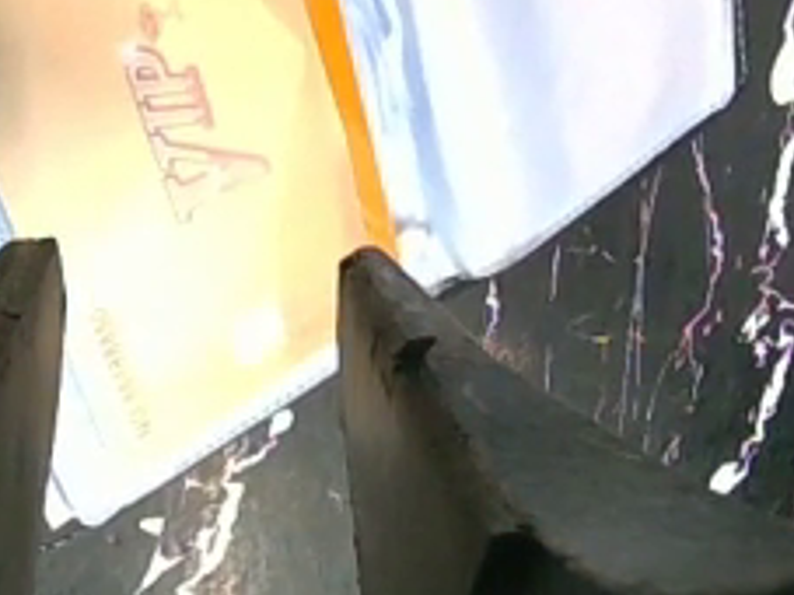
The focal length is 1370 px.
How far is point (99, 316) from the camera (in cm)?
18.6
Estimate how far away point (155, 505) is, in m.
0.218
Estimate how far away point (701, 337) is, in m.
0.280
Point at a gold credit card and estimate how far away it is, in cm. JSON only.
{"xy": [141, 40], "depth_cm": 17.4}
